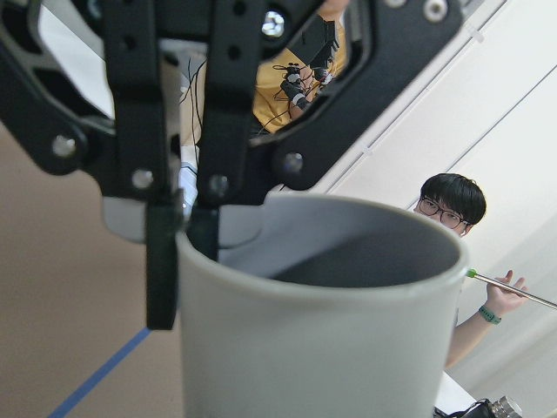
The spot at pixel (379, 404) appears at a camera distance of 4 in.
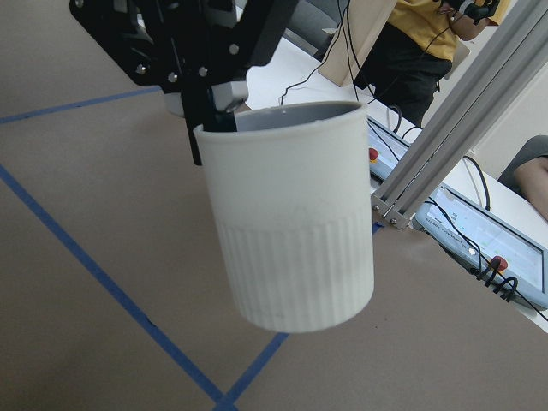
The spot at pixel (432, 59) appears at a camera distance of 57 in.
